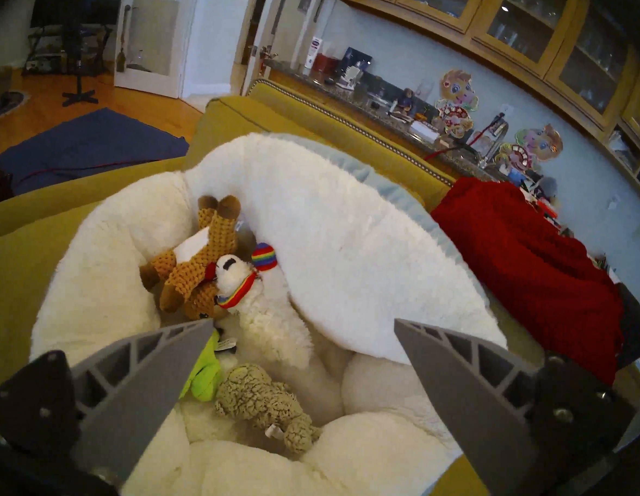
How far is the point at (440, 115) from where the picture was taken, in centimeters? approx. 163.0 cm
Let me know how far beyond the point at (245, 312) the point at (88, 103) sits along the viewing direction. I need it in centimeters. approx. 176.8 cm
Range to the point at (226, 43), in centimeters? approx. 287.7 cm
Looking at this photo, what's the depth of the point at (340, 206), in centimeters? approx. 26.8 cm
